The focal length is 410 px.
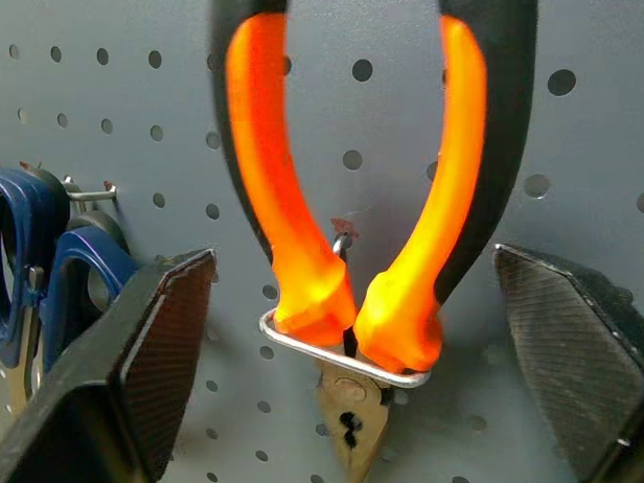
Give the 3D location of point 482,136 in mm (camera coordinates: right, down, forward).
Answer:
(26, -17, 67)

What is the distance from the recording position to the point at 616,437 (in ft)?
0.21

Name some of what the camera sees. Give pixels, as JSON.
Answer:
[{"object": "wire hook", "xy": [342, 354]}]

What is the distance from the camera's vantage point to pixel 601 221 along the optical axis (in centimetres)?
11.1

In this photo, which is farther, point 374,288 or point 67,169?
point 67,169

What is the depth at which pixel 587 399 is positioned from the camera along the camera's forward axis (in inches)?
2.75

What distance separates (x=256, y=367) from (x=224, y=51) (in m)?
0.13

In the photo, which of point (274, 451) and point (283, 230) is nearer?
point (283, 230)

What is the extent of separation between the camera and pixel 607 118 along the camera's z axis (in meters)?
0.10

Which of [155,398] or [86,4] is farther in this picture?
[86,4]

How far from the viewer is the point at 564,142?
10.8 cm

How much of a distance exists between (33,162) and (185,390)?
0.16 metres

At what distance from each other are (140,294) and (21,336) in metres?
0.14

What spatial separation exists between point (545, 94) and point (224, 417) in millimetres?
176

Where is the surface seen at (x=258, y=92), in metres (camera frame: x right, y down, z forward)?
(-0.011, -0.026, 0.071)

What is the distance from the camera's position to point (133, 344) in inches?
2.48

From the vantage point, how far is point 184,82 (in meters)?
0.14

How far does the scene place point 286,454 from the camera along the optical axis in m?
0.18
